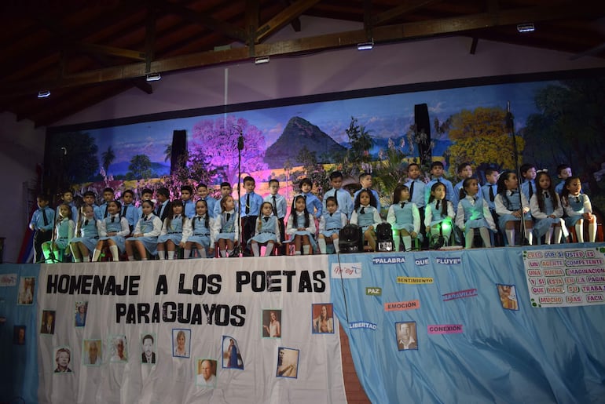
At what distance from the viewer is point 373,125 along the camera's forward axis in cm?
881

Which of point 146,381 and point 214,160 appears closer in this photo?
point 146,381

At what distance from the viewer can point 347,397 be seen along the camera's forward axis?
4.18 m

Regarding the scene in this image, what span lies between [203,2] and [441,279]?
23.0ft

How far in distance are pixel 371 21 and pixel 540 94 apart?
4071 mm

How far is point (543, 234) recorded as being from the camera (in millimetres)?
5438

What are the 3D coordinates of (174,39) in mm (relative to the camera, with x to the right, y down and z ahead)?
(-2703, -3443, 9445)

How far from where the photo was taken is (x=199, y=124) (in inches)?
387

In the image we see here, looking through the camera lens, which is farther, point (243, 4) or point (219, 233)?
point (243, 4)

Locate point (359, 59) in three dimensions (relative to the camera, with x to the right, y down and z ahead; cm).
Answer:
(119, -298, 931)

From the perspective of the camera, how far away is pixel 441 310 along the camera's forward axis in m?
4.24

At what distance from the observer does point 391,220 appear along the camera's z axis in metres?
5.93

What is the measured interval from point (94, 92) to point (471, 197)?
29.0 feet

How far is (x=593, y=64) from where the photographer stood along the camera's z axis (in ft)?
26.9

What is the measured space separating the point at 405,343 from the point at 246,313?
162 centimetres

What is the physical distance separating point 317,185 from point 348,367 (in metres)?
4.96

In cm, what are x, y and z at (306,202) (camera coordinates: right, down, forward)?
(5, 1, 659)

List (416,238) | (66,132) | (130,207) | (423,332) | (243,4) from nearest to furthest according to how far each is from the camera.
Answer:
1. (423,332)
2. (416,238)
3. (130,207)
4. (243,4)
5. (66,132)

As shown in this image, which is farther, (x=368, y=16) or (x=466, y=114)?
(x=466, y=114)

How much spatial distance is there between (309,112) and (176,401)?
6230 mm

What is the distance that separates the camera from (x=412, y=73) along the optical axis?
896 centimetres

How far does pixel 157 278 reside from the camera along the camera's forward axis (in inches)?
199

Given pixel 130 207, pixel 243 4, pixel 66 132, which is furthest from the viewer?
pixel 66 132
